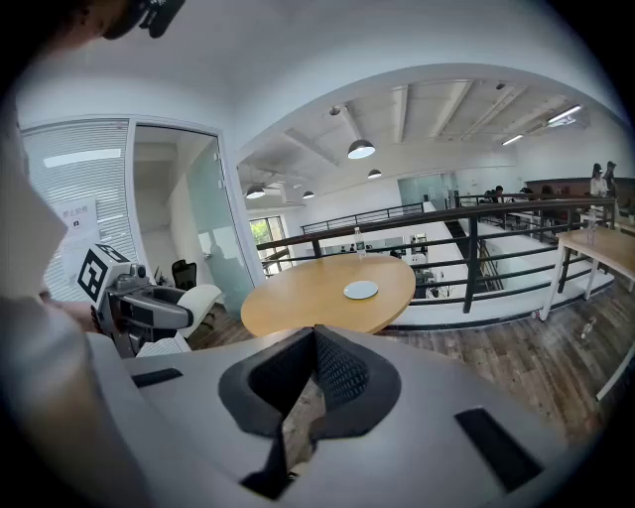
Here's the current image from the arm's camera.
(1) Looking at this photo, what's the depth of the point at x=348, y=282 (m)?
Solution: 0.8 m
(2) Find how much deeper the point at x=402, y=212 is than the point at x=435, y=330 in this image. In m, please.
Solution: 5.2 m
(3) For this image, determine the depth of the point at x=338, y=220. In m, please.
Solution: 7.3 m
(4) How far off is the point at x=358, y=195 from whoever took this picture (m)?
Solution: 6.7 m
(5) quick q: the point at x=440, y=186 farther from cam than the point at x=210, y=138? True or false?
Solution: true
